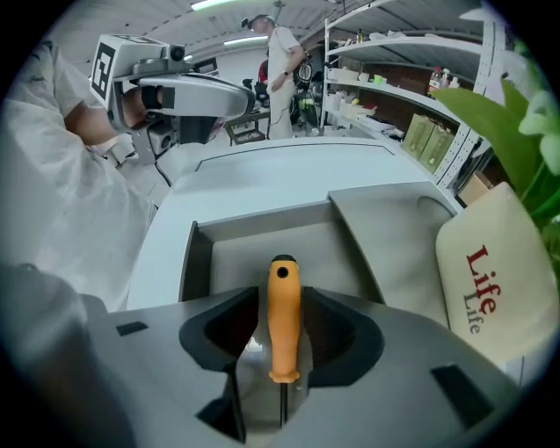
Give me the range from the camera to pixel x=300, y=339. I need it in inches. I'd say 3.4 inches.
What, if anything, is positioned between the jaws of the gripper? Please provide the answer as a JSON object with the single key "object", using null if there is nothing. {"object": "screwdriver"}
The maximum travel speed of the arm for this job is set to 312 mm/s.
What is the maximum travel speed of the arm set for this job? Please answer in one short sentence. The maximum travel speed of the arm is set to 312 mm/s.
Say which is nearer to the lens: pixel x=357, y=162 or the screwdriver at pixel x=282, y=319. The screwdriver at pixel x=282, y=319 sits closer.
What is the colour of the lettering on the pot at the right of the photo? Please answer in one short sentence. The larger lettering on the pot is red.
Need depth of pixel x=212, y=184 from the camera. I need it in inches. Depth: 8.5 inches.
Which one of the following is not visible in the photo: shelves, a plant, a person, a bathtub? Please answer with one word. Bathtub
